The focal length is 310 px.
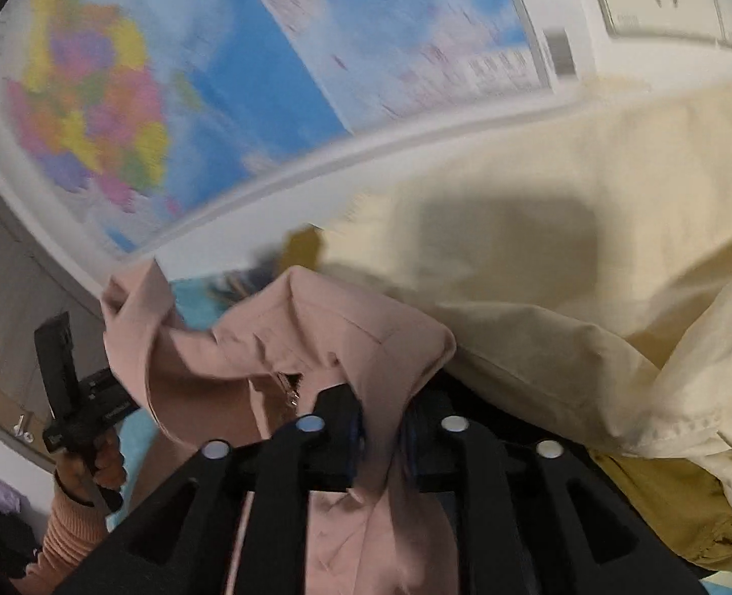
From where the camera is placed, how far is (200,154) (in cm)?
25.6

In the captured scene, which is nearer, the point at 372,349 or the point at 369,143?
the point at 372,349

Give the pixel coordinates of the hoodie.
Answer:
(338, 344)

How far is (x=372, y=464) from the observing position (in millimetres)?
84

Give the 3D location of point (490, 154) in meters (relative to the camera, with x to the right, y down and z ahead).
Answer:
(0.073, -0.085, 0.161)

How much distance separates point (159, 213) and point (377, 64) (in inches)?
15.33

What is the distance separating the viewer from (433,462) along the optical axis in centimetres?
6.7

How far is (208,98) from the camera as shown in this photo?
0.648 ft

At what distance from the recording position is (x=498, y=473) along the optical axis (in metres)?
0.057

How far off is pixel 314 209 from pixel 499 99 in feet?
0.610

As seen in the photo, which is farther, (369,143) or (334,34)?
(369,143)

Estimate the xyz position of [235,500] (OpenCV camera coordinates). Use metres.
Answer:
(-0.032, 0.049, 0.060)

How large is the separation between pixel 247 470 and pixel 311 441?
0.062 feet

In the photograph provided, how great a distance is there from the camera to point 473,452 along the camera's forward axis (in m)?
0.064

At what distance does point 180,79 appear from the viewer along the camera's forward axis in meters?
0.184

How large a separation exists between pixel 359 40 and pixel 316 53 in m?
0.030

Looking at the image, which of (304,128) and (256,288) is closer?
(304,128)

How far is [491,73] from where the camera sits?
129mm

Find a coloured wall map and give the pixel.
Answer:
[126,111]
